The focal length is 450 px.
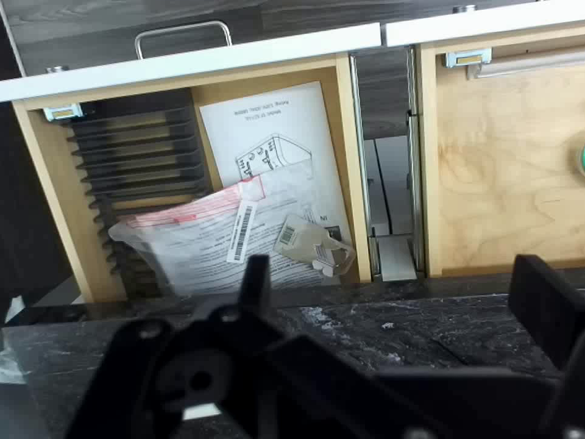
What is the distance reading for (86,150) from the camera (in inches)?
19.05

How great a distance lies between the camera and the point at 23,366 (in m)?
0.503

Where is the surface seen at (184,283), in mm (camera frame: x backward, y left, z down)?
(-516, 123, 73)

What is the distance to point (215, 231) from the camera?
1.618 ft

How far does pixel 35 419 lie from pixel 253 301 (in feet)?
2.117

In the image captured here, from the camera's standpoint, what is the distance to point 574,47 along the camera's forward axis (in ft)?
1.459

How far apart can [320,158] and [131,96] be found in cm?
20.2

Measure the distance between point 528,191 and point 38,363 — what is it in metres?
0.587

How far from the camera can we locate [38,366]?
501 mm

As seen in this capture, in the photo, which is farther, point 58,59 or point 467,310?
point 58,59

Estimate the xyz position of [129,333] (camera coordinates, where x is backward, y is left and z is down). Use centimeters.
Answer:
(-10.7, 3.8, 2.7)

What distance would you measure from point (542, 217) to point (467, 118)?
0.152 metres

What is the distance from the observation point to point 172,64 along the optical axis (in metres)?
0.394

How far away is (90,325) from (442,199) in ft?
1.375

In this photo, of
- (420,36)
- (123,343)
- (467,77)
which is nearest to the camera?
(123,343)

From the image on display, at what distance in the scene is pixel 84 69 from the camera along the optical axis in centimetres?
40.3

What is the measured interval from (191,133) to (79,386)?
0.309m

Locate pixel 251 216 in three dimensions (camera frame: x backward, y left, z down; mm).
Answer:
(-498, 45, -3)

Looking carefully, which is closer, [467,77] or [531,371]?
[531,371]

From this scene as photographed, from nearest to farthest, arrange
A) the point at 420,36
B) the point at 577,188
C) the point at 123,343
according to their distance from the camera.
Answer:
the point at 123,343
the point at 420,36
the point at 577,188

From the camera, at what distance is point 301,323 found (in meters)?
0.446

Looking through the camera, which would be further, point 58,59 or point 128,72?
point 58,59

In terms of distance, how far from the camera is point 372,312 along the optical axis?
0.431 metres
